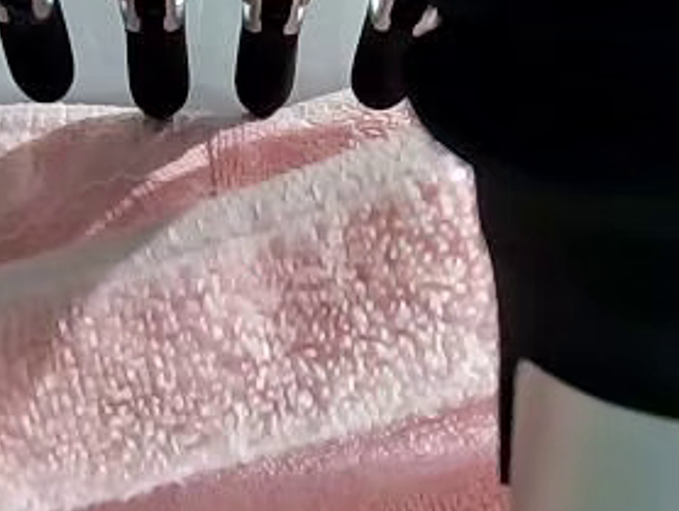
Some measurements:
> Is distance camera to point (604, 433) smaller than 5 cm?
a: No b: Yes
a
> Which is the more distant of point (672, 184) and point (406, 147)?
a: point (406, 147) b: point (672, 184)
a
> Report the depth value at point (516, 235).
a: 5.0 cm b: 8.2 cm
b
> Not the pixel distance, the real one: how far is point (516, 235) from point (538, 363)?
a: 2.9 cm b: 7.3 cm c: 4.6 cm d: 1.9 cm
d
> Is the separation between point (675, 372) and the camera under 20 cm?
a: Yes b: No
a
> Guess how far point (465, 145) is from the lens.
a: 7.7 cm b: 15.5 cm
a
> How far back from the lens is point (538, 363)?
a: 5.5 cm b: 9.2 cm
b
